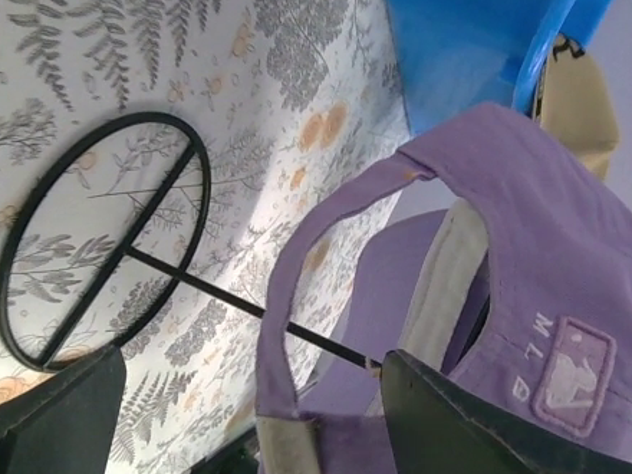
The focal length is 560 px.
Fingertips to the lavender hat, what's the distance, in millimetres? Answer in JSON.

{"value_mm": 93}

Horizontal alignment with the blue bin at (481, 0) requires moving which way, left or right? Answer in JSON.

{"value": "right"}

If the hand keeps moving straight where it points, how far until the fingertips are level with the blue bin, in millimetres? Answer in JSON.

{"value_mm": 286}

